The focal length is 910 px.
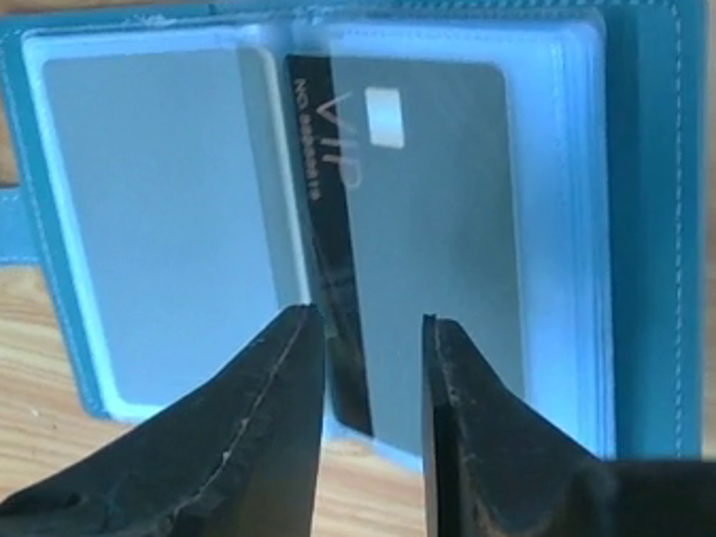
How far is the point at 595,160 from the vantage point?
0.523ft

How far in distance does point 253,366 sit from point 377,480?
0.119m

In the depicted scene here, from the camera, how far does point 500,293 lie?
0.571ft

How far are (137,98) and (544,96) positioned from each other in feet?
0.297

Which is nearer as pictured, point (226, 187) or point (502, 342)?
point (502, 342)

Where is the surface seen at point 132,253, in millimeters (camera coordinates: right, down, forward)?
(-52, -4, 216)

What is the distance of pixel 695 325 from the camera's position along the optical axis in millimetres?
175

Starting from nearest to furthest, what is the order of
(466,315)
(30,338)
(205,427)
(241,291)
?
(205,427), (466,315), (241,291), (30,338)

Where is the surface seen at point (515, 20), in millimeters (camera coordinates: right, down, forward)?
(28, -44, 159)

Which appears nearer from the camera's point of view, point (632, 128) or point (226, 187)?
point (632, 128)

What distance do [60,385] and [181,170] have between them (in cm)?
8.3

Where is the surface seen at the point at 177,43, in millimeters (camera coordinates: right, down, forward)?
(-37, -47, 189)

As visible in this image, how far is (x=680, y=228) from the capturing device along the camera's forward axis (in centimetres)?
16.8

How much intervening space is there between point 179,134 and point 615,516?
0.575 ft

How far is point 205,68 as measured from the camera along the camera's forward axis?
18.8 cm

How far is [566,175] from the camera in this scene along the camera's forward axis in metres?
0.161

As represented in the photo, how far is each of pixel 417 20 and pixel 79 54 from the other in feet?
0.259

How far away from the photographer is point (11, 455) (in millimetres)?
268

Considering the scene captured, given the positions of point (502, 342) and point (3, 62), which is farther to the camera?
point (3, 62)

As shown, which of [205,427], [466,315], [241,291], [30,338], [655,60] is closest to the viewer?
[205,427]

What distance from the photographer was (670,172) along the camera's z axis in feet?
0.538

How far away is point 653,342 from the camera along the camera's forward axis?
0.177 metres

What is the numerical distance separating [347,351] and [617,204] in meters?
0.066
